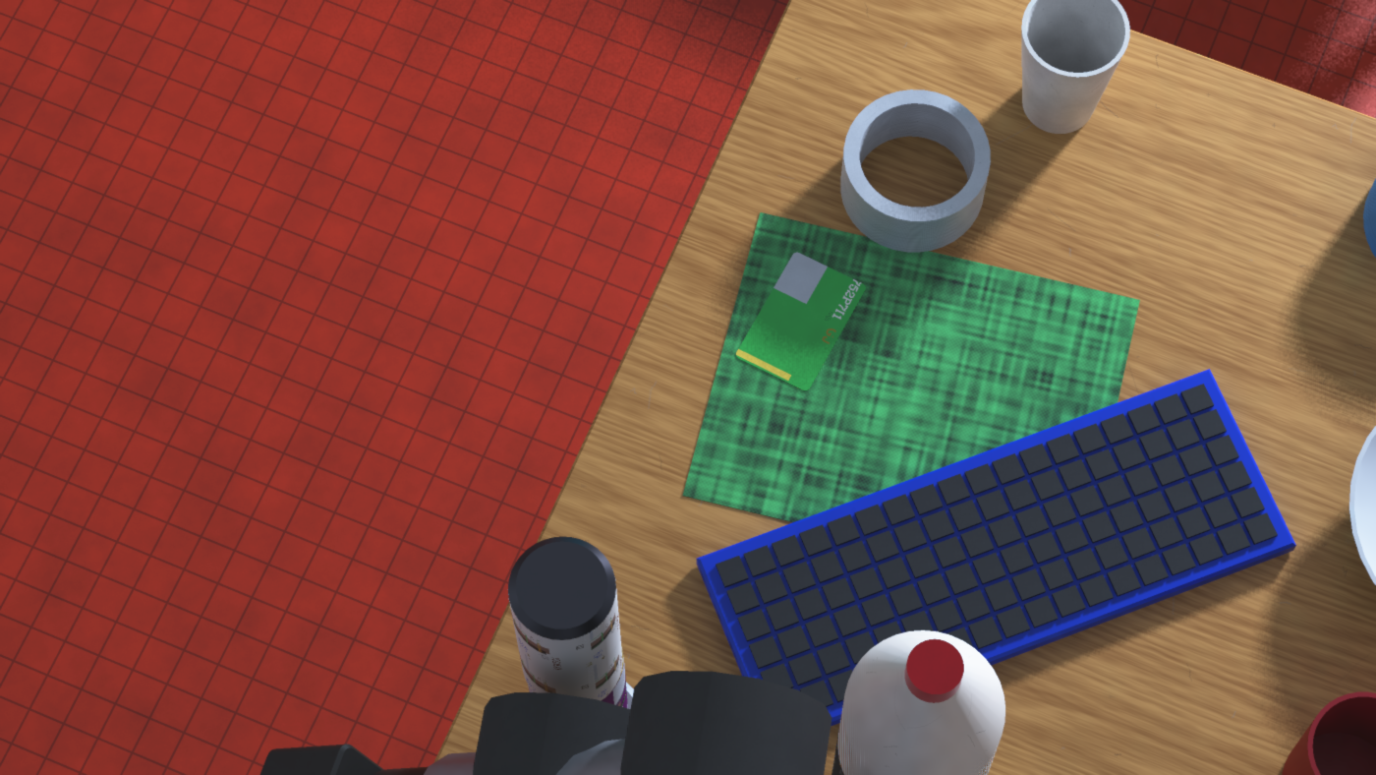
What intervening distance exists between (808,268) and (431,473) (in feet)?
2.25

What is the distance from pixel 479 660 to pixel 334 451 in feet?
0.75

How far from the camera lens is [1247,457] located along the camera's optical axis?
6.200ft

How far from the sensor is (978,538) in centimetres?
186.7

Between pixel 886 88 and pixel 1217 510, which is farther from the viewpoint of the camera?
pixel 886 88

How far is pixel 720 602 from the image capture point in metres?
1.85

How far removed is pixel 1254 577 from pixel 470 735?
50.7 centimetres

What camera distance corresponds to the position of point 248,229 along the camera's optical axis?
2.64m

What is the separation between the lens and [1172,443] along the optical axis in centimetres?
189.4

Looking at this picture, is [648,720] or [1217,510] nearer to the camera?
[648,720]

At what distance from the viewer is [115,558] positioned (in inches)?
99.38

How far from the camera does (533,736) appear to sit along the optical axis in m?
1.45

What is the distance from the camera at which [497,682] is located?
185.0 centimetres

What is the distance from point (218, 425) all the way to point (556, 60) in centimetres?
46.0

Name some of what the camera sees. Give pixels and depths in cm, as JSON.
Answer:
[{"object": "cup", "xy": [1072, 49], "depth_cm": 198.2}]

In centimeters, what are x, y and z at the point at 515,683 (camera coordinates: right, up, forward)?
(-10.8, -18.5, 185.0)

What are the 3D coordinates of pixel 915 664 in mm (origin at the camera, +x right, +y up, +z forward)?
(118, -144, 1530)
